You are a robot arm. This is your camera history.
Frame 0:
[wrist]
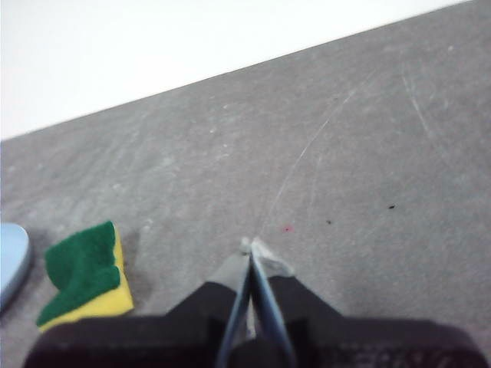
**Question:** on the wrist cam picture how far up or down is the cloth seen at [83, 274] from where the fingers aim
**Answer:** 9.9 cm down.

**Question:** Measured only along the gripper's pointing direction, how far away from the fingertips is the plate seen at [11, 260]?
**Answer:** 20.2 cm.

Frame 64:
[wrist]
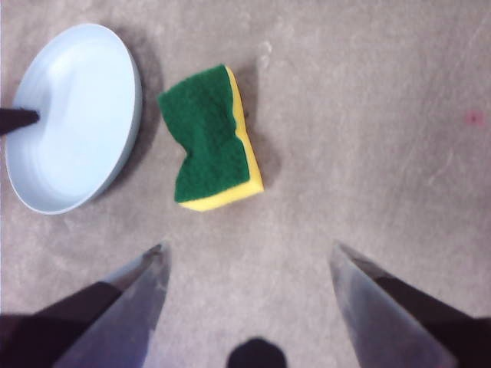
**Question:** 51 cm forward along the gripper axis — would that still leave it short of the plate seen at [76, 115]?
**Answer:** No.

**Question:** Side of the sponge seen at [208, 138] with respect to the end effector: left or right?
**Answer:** Left.

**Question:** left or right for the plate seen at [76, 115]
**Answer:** Left.

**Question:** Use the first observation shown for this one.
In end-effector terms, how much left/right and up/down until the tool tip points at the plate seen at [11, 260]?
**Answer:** 25.6 cm left, 13.9 cm down.

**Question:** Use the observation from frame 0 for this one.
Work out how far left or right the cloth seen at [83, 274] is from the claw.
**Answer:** 13.7 cm left.

